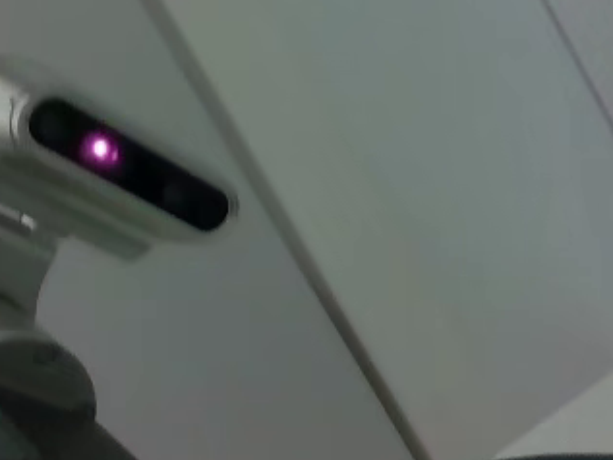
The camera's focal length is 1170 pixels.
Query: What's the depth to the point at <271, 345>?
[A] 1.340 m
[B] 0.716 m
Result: [A] 1.340 m
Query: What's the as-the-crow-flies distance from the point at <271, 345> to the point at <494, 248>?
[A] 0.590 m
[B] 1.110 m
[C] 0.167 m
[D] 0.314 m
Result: [A] 0.590 m
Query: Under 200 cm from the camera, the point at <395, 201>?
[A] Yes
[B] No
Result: [A] Yes
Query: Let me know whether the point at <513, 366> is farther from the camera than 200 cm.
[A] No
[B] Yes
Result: [A] No
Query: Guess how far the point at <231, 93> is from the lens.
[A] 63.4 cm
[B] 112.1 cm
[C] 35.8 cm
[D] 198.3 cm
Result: [B] 112.1 cm
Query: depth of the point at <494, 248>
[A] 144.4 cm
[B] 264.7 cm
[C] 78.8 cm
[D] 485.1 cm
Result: [C] 78.8 cm
